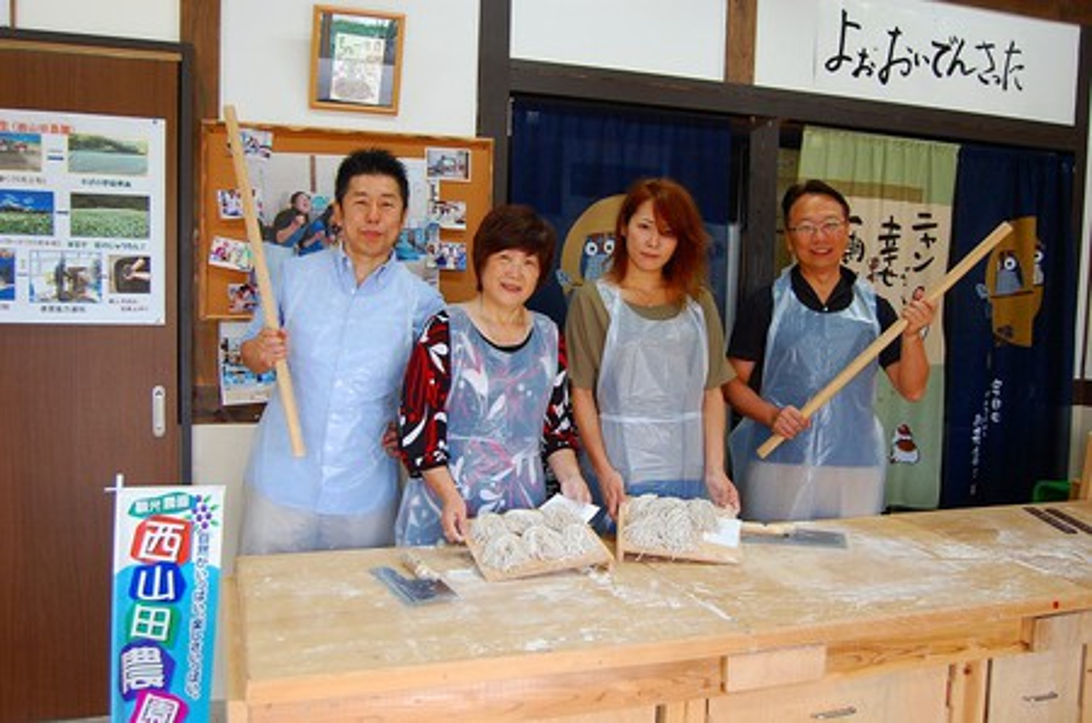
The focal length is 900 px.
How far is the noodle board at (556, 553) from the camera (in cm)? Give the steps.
Edge pixels: (472, 559), (608, 547)
Real size ≈ 27.4 cm
Apparent size = sqrt((608 - 472)^2 + (559 - 547)^2) = 137 px
Depth = focal length * real size / apparent size = 900 * 27.4 / 137 = 180.0 cm
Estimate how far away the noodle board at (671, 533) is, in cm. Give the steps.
Edge pixels: (616, 527), (740, 531)
Real size ≈ 26.9 cm
Apparent size = sqrt((740 - 616)^2 + (531 - 527)^2) = 124 px
Depth = focal length * real size / apparent size = 900 * 26.9 / 124 = 195.2 cm
